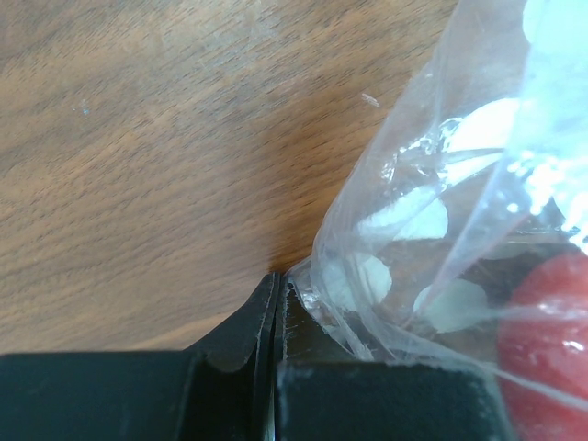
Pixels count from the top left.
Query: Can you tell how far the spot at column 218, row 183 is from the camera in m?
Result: I'd estimate 0.129 m.
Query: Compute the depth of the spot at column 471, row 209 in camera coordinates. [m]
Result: About 0.133 m from the camera.
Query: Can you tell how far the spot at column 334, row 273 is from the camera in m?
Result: It's roughly 0.148 m from the lens.
